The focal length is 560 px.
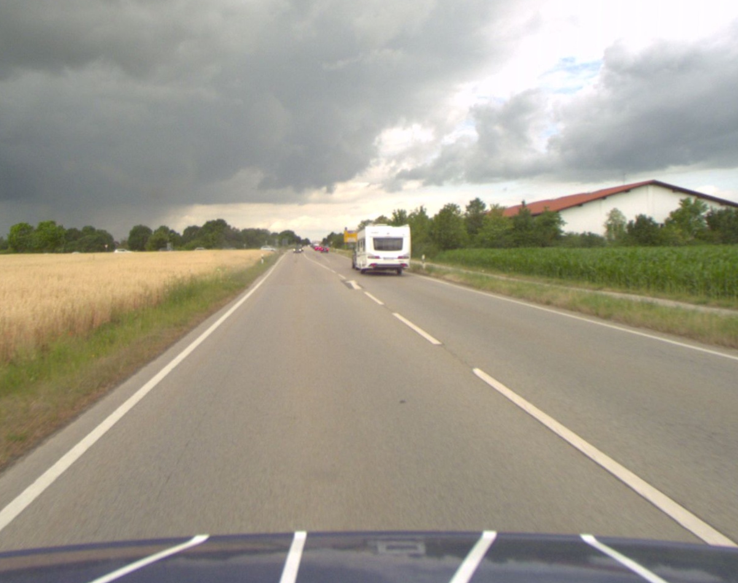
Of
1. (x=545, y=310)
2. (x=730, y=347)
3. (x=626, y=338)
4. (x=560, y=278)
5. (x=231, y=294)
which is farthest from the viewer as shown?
(x=560, y=278)

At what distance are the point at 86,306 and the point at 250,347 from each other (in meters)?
3.40

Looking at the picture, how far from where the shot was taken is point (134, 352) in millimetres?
8448

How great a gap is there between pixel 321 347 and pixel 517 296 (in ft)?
32.2

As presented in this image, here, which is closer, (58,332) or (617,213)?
(58,332)

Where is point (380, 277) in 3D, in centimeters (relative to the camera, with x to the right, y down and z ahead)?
(41, -82, 3012)

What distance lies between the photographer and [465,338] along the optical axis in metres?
10.3

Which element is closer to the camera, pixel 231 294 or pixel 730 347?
pixel 730 347

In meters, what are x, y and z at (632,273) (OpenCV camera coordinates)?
(10.35, -0.79, 23.95)

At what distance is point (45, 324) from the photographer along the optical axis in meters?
8.30

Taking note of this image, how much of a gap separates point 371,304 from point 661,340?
7238 millimetres

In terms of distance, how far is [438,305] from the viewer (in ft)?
53.0

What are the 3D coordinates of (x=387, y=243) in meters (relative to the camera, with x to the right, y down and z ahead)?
(0.83, -2.76, 31.94)

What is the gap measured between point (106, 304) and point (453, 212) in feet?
190

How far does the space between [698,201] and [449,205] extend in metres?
35.5

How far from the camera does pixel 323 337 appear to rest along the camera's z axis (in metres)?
10.2

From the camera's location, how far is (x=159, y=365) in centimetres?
798

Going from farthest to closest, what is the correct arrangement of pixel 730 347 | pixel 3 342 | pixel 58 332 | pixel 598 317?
pixel 598 317
pixel 730 347
pixel 58 332
pixel 3 342

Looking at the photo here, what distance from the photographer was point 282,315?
13383 millimetres

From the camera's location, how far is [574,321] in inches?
520

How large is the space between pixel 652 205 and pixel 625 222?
7.90m

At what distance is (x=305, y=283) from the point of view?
965 inches
